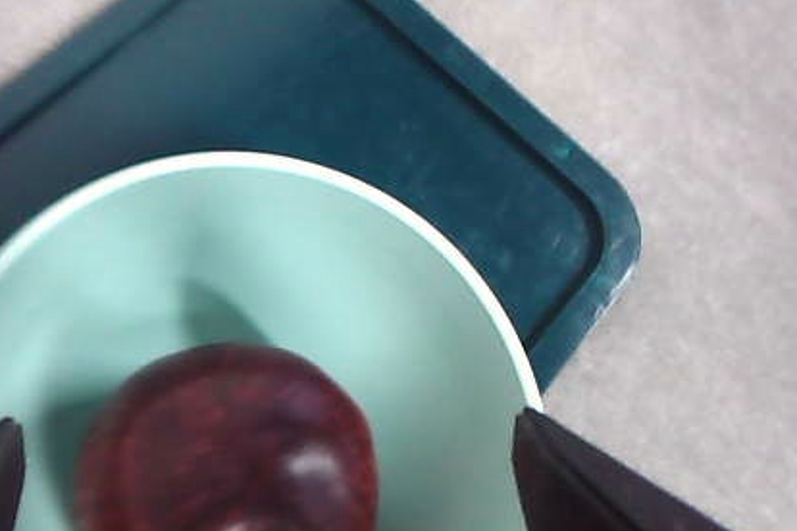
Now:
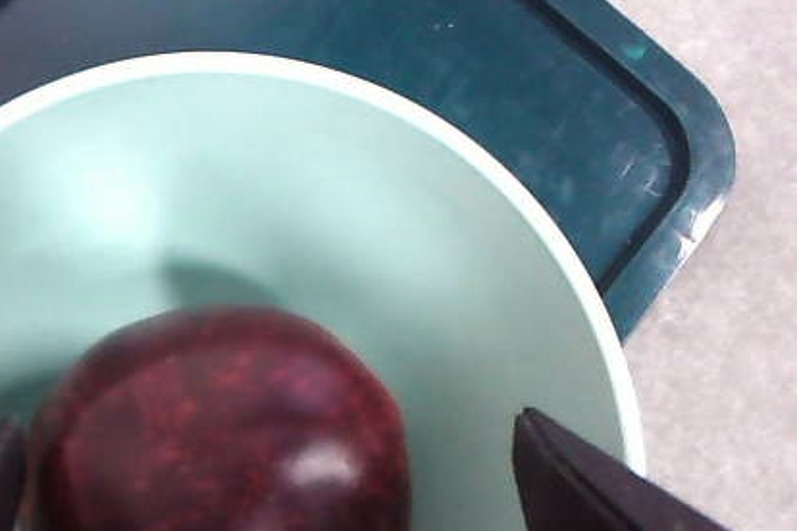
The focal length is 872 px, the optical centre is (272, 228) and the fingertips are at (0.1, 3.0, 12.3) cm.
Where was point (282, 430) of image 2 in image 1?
[284, 433]
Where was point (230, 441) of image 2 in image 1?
[247, 440]
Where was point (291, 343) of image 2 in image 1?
[289, 371]
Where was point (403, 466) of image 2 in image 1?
[372, 465]
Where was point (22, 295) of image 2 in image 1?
[76, 332]
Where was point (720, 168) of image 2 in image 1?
[629, 246]
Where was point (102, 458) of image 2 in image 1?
[153, 451]
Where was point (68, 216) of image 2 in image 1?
[111, 276]
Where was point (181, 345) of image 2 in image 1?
[210, 369]
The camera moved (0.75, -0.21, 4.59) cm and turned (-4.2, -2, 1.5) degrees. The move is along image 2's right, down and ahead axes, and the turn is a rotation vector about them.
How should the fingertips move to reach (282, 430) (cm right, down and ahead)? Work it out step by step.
In image 1: (284, 433)
Lens distortion: small
Without the rotation = (284, 433) rotated by (4.2, 2, -1.5) degrees = (319, 366)
Shift in y = 366 - 430 = -64 px
Pixels from centre = 366 - 228 = 138 px
Depth = (focal length * move down - pixels from centre * move ahead) / shift = (872 * (-0.21) - 138 * 4.59) / (-64) = (-183.12 - 633.42) / (-64) = -816.54 / (-64) = 12.8 cm
Right of the camera = (x - centre x) * depth / focal length = (282 - 272) * 12.8 / 872 = 0.1 cm
Down from the camera = (y - centre y) * depth / focal length = (430 - 228) * 12.8 / 872 = 3.0 cm
From the fingertips = (right, down, depth) - fingertips = (0.1, 3.0, 12.8) - (0.1, 3.0, 12.3) = (0.0, 0.0, 0.5) cm
Would closing now pinch that exact spot? yes
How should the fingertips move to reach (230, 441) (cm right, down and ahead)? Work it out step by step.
In image 1: (247, 440)
Lens distortion: small
Without the rotation = (247, 440) rotated by (4.2, 2, -1.5) degrees = (282, 373)
Shift in y = 373 - 441 = -68 px
Pixels from centre = 373 - 228 = 145 px
Depth = (focal length * move down - pixels from centre * move ahead) / shift = (872 * (-0.21) - 145 * 4.59) / (-68) = (-183.12 - 665.55) / (-68) = -848.67 / (-68) = 12.5 cm
Right of the camera = (x - centre x) * depth / focal length = (230 - 272) * 12.5 / 872 = -0.6 cm
Down from the camera = (y - centre y) * depth / focal length = (441 - 228) * 12.5 / 872 = 3.1 cm
From the fingertips = (right, down, depth) - fingertips = (-0.6, 3.1, 12.5) - (0.1, 3.0, 12.3) = (-0.7, 0.1, 0.2) cm
Would closing now pinch that exact spot? yes
